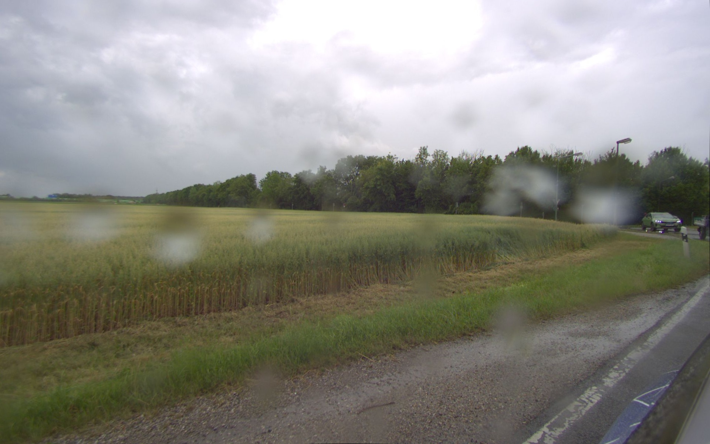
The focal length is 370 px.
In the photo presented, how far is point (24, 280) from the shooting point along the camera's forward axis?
486 cm

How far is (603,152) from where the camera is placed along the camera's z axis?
67.2 m

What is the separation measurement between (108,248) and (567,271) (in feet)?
32.8

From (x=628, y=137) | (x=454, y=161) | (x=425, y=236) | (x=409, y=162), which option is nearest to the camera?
(x=425, y=236)

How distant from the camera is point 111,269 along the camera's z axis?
5810mm

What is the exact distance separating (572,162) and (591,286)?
56.9 meters

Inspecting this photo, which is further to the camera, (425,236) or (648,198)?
(648,198)

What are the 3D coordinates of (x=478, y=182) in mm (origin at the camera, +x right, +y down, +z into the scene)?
(23553, -6232, 67303)

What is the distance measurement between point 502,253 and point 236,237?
9.22 metres

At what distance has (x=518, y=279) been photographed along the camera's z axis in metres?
8.55

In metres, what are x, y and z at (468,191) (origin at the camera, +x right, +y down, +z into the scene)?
(24.17, -5.23, 75.22)

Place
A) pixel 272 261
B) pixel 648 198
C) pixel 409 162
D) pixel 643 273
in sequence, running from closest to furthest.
pixel 272 261, pixel 643 273, pixel 648 198, pixel 409 162

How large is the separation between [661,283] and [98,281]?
10714 millimetres

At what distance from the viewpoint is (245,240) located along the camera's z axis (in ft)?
25.6

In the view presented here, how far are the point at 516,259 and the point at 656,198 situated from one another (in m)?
54.1

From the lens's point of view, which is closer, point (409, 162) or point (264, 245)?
point (264, 245)

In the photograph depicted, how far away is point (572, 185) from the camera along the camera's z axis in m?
54.3

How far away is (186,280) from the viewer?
5.97 metres

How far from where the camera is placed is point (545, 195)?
56.0m

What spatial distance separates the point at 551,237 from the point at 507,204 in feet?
162

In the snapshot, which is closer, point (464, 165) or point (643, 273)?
point (643, 273)

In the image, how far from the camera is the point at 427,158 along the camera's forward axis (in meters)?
78.9

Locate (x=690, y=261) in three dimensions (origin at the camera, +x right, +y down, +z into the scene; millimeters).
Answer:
(9367, 1154, 10106)
